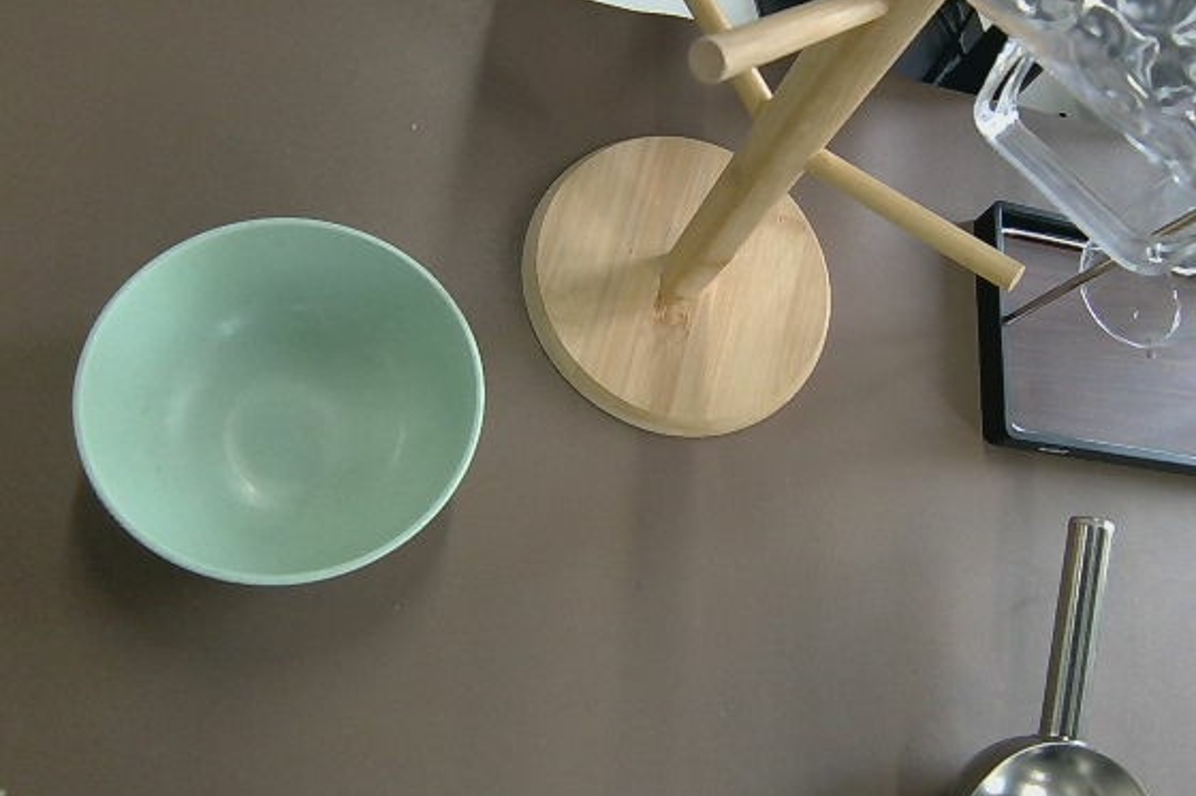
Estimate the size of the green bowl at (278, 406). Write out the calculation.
True size ≈ 13.2 cm
Edges: (260, 220), (296, 581)
Apparent size = √((296 - 260)² + (581 - 220)²) = 363 px
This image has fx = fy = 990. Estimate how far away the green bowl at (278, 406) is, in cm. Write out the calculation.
Distance = focal length × true size / apparent size = 990 × 13.2 / 363 = 36.0 cm
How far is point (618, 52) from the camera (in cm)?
50.3
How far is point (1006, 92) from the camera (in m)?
0.262
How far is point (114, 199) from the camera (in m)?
0.405
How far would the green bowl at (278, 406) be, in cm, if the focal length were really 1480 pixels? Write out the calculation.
Distance = focal length × true size / apparent size = 1480 × 13.2 / 363 = 53.8 cm
